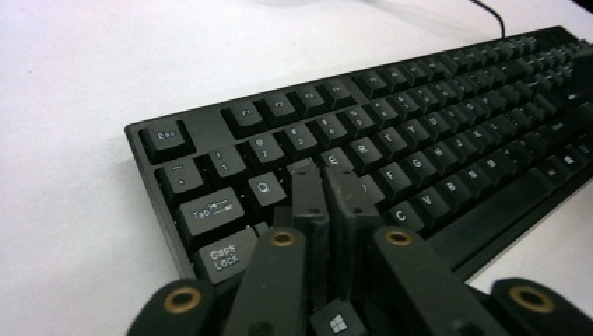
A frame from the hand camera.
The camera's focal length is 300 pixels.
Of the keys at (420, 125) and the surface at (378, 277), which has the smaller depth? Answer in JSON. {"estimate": "surface at (378, 277)"}
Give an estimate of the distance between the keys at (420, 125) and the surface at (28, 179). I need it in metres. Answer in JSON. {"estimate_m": 0.193}
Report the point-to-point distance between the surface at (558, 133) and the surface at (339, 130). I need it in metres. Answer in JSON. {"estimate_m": 0.163}
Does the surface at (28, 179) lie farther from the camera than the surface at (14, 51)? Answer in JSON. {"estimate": false}
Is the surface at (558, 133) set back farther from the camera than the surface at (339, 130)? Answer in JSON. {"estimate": true}
